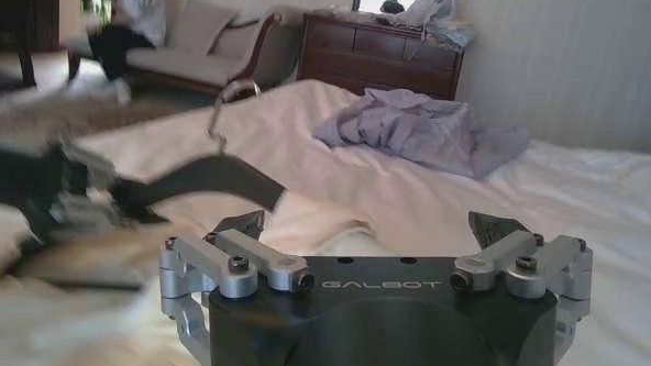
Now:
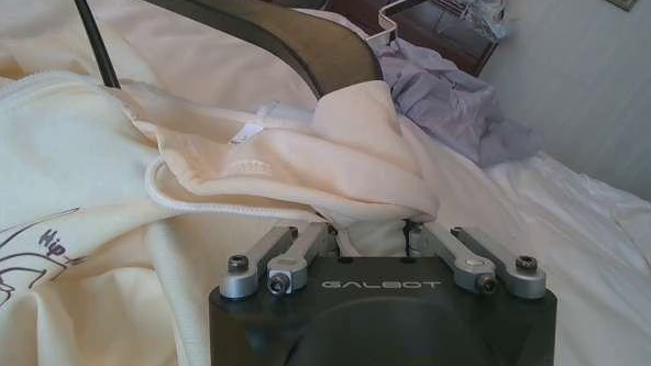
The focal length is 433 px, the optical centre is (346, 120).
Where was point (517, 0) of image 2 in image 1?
[467, 6]
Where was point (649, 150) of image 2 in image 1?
[637, 99]
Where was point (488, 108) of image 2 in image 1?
[470, 122]
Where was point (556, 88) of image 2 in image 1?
[532, 72]
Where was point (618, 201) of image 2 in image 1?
[616, 163]
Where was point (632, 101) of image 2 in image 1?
[605, 60]
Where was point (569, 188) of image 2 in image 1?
[566, 168]
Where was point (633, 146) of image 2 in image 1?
[622, 101]
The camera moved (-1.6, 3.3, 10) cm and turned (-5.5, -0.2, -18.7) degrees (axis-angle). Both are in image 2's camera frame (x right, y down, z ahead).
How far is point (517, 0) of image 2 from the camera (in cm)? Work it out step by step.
In image 1: (467, 6)
Lens distortion: small
Without the rotation = (467, 6) rotated by (5.5, 0.2, 18.7) degrees = (510, 8)
Disparity in y = 8 - 0 = 8 px, too small to triangulate
Depth ≈ 304.7 cm
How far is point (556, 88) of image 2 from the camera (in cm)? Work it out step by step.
In image 1: (532, 72)
Lens distortion: small
Without the rotation = (532, 72) rotated by (5.5, 0.2, 18.7) degrees = (548, 94)
Disparity in x = 548 - 556 = -8 px, too small to triangulate
Depth ≈ 306.1 cm
